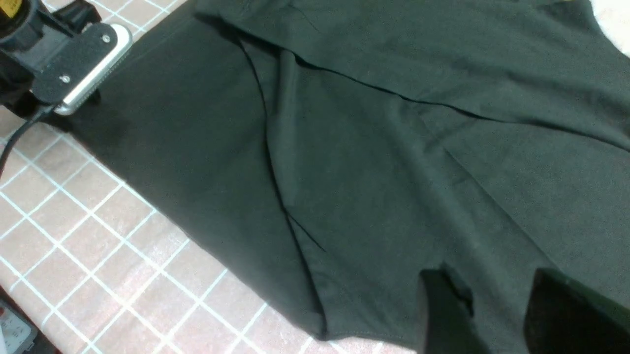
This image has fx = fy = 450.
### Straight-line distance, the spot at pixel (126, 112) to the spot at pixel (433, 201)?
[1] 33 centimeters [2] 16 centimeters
1

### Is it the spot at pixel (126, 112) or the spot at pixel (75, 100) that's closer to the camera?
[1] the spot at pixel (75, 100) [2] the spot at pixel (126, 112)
1

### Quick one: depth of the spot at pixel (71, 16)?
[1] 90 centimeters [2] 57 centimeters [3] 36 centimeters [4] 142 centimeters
3

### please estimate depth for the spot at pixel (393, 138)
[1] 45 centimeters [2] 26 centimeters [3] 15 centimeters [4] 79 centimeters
1

